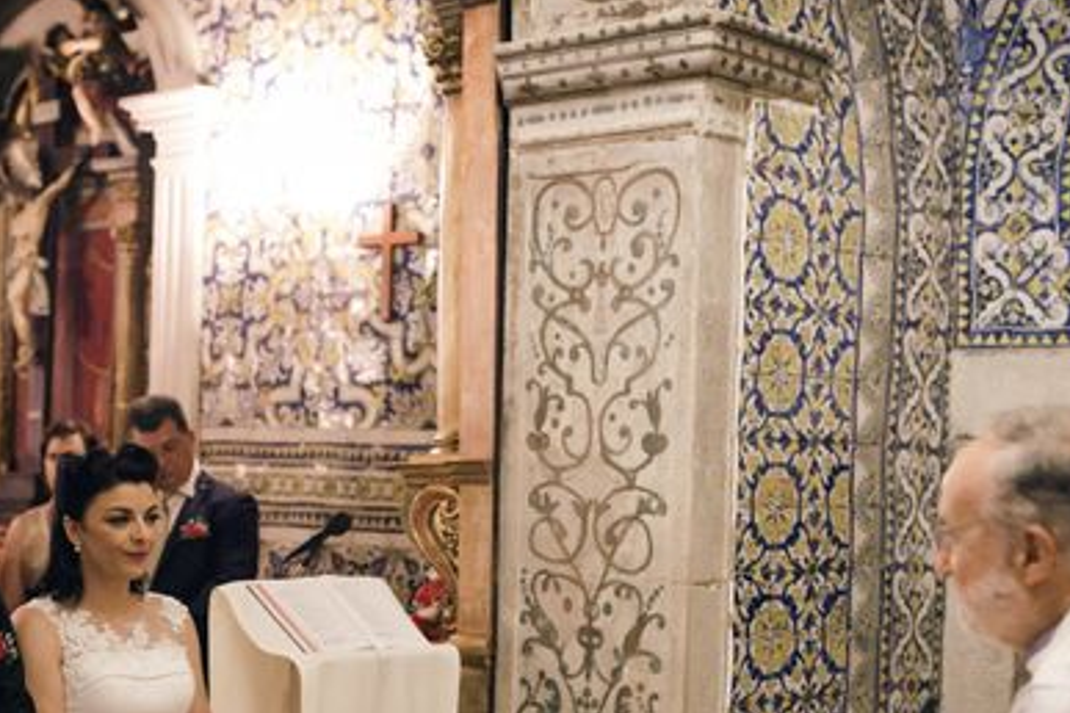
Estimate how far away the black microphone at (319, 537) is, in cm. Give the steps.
Edge pixels: (285, 564), (350, 514)
Physical size across the view ≈ 28.9 cm
Apparent size = √((350 - 285)² + (564 - 514)²) = 82 px
Focal length ≈ 1890 px
Depth = focal length × physical size / apparent size = 1890 × 28.9 / 82 = 666.1 cm
